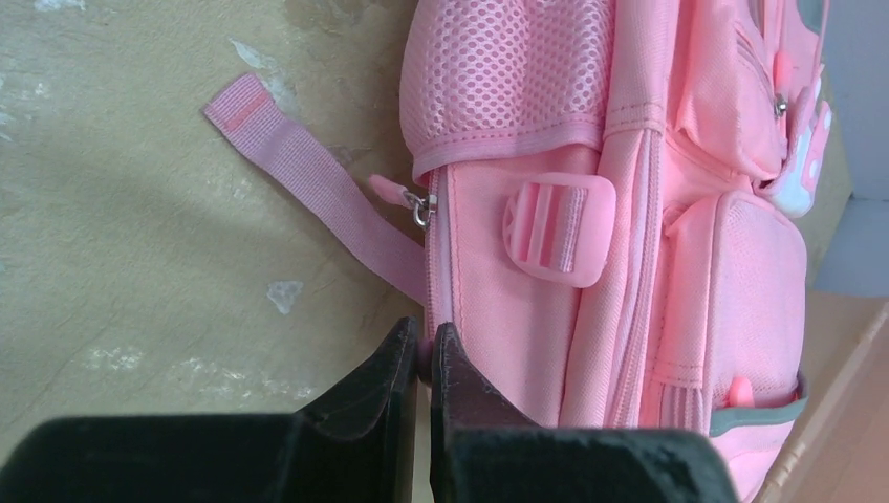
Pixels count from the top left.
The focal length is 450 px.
Tell me the width of the pink buckle in the real world. [meters] No need to be exact.
0.04 metres

Could you check which is nearer to the camera, the loose strap or the pink buckle?
The pink buckle is nearer.

